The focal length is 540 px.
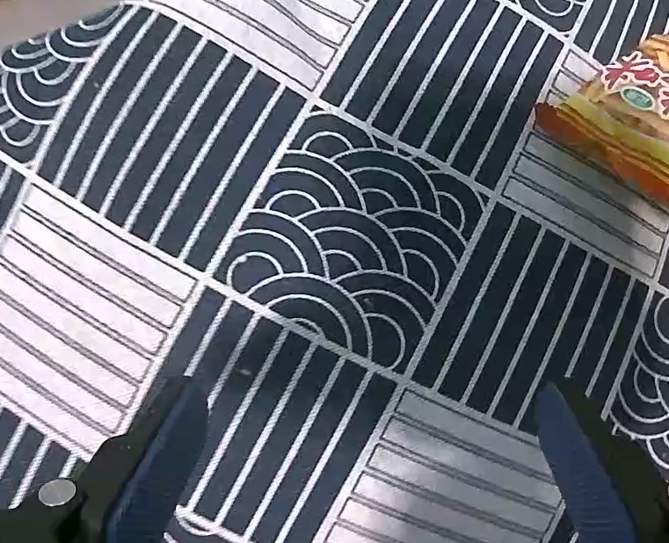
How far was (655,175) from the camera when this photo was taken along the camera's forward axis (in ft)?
0.495

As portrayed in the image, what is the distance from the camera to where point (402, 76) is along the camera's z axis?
185 mm

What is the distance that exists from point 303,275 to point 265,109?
2.31 inches

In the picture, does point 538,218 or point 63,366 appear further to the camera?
point 538,218

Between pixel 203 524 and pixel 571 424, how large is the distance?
12.4cm

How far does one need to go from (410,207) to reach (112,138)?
10.6 cm

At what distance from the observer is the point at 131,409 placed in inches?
6.54

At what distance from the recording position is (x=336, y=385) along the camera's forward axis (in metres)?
0.175

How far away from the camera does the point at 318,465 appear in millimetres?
170

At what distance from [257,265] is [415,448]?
0.264 feet

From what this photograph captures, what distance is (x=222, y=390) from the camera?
0.171m

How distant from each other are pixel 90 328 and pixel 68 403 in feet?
0.089

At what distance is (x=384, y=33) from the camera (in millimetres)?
183

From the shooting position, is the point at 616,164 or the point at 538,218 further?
the point at 538,218

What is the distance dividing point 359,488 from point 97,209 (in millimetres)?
128

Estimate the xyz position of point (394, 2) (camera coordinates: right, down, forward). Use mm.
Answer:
(21, -100, 182)

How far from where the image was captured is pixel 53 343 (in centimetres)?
16.5

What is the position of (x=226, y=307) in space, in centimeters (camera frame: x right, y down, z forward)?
(-3.6, 1.2, 17.5)

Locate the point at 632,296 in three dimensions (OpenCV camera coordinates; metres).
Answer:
(0.113, 0.011, 0.184)

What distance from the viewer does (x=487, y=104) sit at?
7.37 inches
